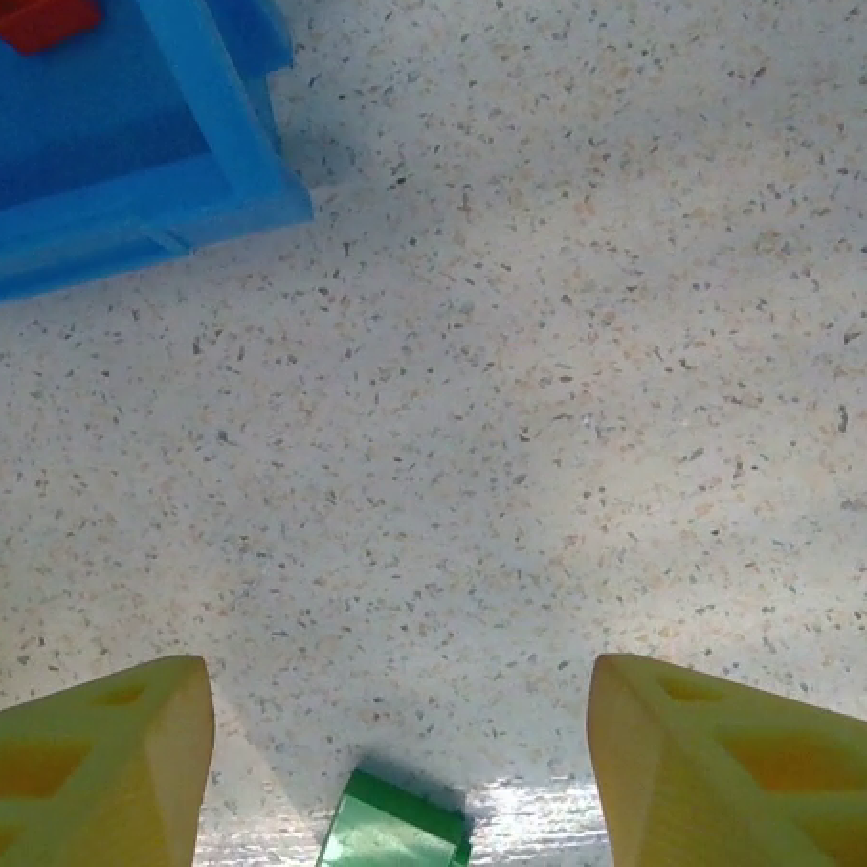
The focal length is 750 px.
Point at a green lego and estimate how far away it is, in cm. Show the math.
Position in the image: (381, 827)
Edges: (333, 819), (464, 819)
Size in pixels = 464 − 333 = 131 px
Actual size ≈ 4.1 cm
Distance from the camera = focal length × actual size / size in pixels = 750 × 4.1 / 131 = 23.5 cm
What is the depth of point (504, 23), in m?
0.24
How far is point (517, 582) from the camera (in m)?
0.23
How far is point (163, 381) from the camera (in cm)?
25.6
